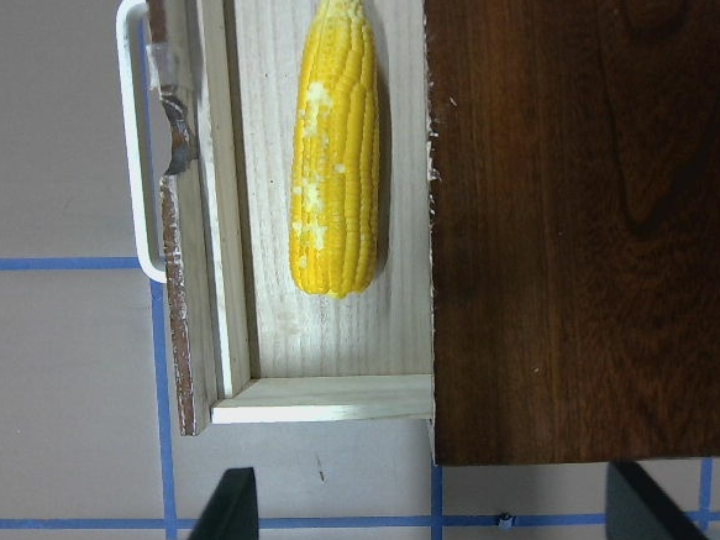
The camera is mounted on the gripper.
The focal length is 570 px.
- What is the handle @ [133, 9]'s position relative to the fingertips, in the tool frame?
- left by 15.4 centimetres, up by 18.6 centimetres, forward by 18.3 centimetres
